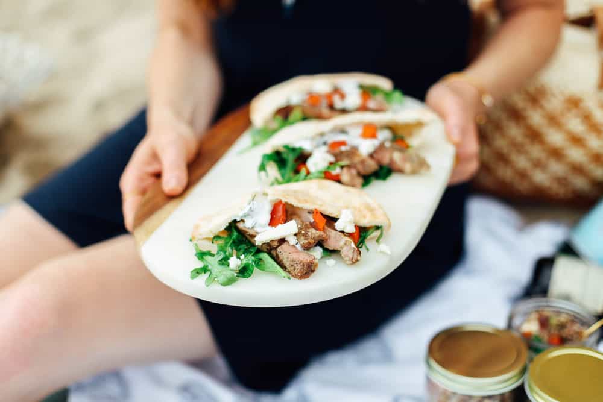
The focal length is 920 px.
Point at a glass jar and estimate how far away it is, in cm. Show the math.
Pixel: (551, 309)
Edge pixels: (509, 316), (598, 332)
Size in pixels = sqrt((598 - 509)^2 + (332 - 316)^2) = 90 px
Actual size: about 8.6 cm
Distance = focal length * actual size / size in pixels = 920 * 8.6 / 90 = 87.9 cm
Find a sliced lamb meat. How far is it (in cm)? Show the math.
Pixel: (400, 159)
Edge pixels: (372, 152), (429, 167)
Size in pixels = sqrt((429 - 372)^2 + (167 - 152)^2) = 59 px
Actual size: about 5.0 cm
Distance = focal length * actual size / size in pixels = 920 * 5.0 / 59 = 78.0 cm
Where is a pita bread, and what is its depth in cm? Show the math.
Pixel: (303, 199)
Edge pixels: (198, 220), (377, 202)
Size in pixels = sqrt((377 - 198)^2 + (220 - 202)^2) = 180 px
Actual size: about 14.2 cm
Distance = focal length * actual size / size in pixels = 920 * 14.2 / 180 = 72.6 cm
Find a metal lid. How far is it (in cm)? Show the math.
Pixel: (477, 359)
Edge pixels: (428, 358), (526, 359)
Size in pixels = sqrt((526 - 428)^2 + (359 - 358)^2) = 98 px
Actual size: about 8.1 cm
Distance = focal length * actual size / size in pixels = 920 * 8.1 / 98 = 76.0 cm
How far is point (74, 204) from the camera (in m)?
0.927
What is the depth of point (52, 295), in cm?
79.1
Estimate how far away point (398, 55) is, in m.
0.976
